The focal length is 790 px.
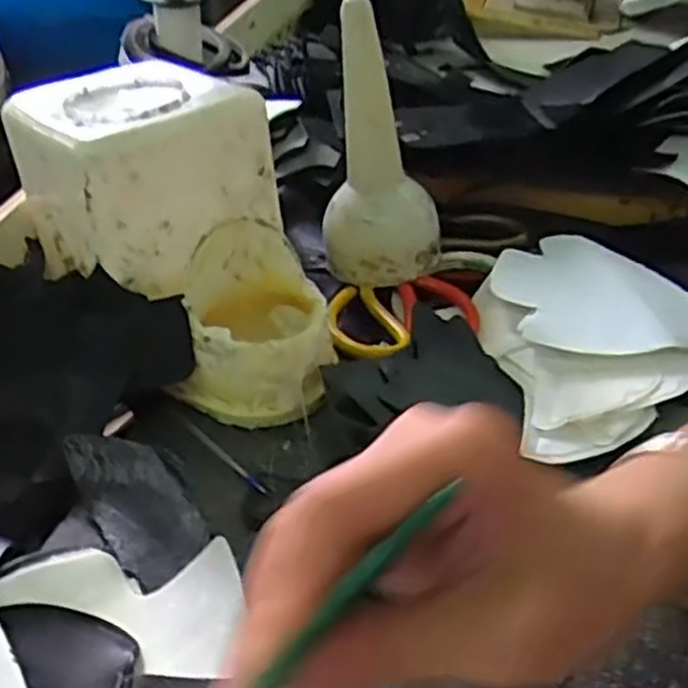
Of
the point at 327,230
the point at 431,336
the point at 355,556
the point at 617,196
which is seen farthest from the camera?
the point at 617,196

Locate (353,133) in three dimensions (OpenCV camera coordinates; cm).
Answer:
(0.6, -14.9, 57.4)

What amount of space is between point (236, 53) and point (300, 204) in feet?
0.47

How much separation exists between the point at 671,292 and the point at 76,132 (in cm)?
44.0

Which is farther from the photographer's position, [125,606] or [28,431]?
[28,431]

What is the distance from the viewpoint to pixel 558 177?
0.69m

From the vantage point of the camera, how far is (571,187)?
69.7 cm

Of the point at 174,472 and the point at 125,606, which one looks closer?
the point at 125,606

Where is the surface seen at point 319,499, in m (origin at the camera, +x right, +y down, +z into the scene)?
(-0.006, 0.036, 0.180)

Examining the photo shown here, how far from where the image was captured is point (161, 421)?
50.2cm

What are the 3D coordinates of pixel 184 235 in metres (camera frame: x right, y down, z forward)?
(-0.104, -0.070, 0.512)

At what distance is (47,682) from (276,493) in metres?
0.16

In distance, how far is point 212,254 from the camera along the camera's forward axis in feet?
1.71

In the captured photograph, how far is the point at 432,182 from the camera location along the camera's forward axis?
2.265 ft

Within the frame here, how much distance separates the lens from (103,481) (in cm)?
45.0

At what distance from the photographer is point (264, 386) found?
48.0 centimetres

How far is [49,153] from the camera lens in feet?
1.62

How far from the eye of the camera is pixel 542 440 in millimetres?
466

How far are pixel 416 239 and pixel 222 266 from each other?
0.515ft

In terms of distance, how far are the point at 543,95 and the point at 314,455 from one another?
0.40 metres

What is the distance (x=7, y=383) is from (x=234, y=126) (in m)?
0.22

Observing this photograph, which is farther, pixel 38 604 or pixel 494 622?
pixel 38 604

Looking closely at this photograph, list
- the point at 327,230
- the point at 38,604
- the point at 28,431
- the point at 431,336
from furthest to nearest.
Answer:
the point at 327,230
the point at 431,336
the point at 28,431
the point at 38,604
